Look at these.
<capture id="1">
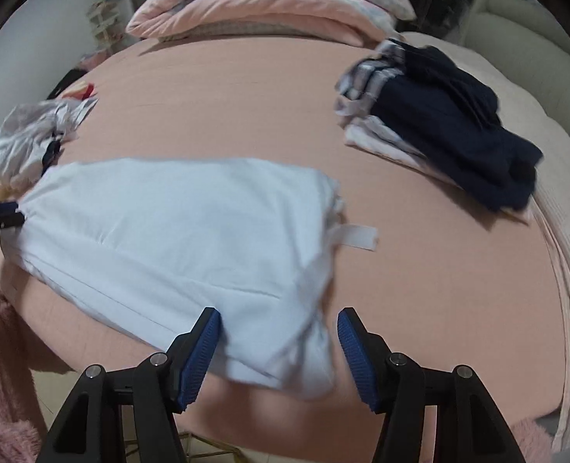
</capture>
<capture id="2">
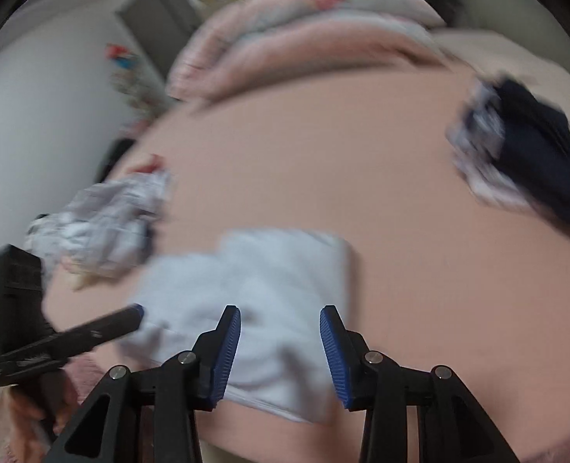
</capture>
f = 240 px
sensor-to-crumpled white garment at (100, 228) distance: 32.5 centimetres.
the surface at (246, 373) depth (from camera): 15.8 centimetres.
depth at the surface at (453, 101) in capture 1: 16.6 centimetres.
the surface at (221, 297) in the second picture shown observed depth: 20.9 centimetres.
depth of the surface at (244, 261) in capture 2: 22.0 centimetres.
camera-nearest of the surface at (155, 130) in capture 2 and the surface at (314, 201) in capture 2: The surface at (314, 201) in capture 2.
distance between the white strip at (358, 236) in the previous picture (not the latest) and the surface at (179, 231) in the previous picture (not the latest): 13.5 centimetres.
